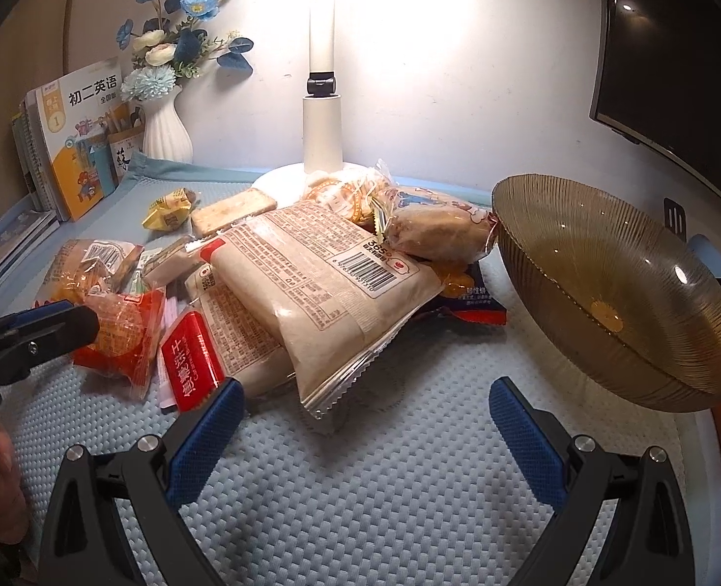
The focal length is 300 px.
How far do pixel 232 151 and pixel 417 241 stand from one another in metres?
0.43

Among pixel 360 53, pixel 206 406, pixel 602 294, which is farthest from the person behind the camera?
pixel 360 53

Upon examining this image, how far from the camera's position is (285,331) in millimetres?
123

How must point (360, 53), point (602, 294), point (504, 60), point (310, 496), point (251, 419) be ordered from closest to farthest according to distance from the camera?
point (310, 496) → point (251, 419) → point (602, 294) → point (504, 60) → point (360, 53)

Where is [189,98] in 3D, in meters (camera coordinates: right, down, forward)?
(-0.299, -0.339, 0.384)

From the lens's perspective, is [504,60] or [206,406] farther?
[504,60]

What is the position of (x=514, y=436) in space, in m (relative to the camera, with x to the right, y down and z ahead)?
(0.052, 0.048, 0.084)

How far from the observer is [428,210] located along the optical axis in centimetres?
15.7

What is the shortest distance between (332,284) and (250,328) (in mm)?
53

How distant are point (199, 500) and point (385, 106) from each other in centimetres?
45.0

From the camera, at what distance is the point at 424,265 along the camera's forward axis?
169 millimetres

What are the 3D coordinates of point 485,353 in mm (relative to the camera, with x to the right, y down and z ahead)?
(80, 39, 178)

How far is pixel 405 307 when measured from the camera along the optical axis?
14.9cm

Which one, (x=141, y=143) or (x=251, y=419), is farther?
(x=141, y=143)

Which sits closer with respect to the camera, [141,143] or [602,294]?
[602,294]

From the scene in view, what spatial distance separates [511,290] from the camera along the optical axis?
22.5 centimetres

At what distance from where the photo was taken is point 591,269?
0.23 m

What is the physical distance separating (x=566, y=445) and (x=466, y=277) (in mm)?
128

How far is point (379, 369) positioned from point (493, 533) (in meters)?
0.11

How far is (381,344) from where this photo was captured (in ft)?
0.44

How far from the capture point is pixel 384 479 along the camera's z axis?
0.12 m

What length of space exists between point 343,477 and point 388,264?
0.362 ft

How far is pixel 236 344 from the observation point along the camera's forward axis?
15.0 cm
